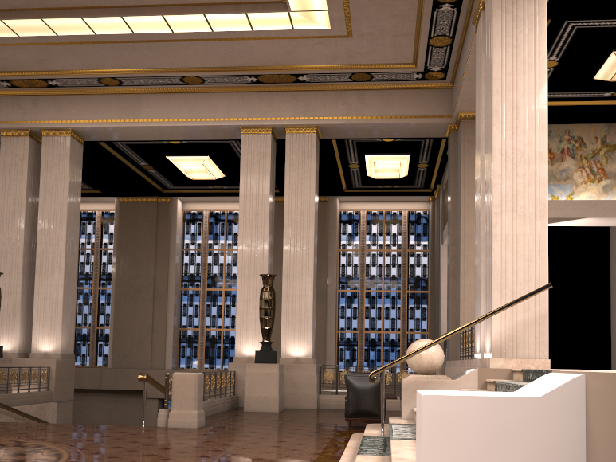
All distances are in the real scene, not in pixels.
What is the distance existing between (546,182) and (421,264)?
1386cm

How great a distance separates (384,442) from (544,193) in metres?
3.89

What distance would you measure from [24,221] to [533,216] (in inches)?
481

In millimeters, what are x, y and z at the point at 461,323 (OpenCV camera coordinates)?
(3196, 1923, 14423)

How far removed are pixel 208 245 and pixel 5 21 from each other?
36.0ft

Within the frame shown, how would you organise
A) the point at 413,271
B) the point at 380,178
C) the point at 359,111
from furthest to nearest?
the point at 413,271 → the point at 380,178 → the point at 359,111

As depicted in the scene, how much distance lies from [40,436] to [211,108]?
378 inches

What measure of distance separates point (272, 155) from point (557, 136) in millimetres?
6371

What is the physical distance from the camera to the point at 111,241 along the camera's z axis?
948 inches

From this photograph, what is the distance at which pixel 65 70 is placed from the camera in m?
16.0

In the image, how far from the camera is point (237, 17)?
13507 millimetres

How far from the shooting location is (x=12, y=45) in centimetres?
1492

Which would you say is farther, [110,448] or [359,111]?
[359,111]

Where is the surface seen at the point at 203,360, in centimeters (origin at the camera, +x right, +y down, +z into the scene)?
(-346, 427, 2295)

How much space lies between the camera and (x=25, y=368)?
15.7 m

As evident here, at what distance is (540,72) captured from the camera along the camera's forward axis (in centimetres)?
932

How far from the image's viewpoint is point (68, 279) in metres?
16.6

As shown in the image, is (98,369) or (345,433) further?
(98,369)

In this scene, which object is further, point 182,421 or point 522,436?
point 182,421

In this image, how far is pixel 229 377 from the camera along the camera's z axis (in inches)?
575

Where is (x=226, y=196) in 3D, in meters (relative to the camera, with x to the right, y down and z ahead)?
(-2.64, -1.10, 23.17)

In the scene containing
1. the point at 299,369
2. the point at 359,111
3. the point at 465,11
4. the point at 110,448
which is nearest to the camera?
the point at 110,448

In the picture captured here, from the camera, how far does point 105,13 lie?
534 inches
